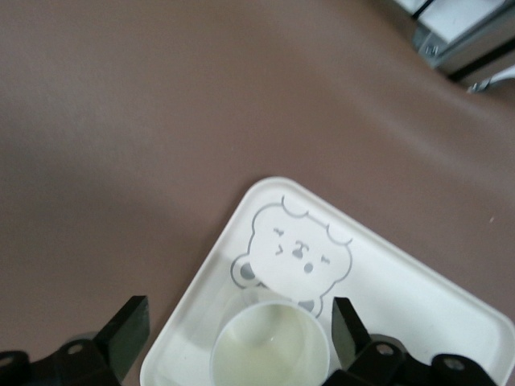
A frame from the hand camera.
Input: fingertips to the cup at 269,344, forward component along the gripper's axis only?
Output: 0.101 meters
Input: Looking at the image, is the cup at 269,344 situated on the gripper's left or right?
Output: right
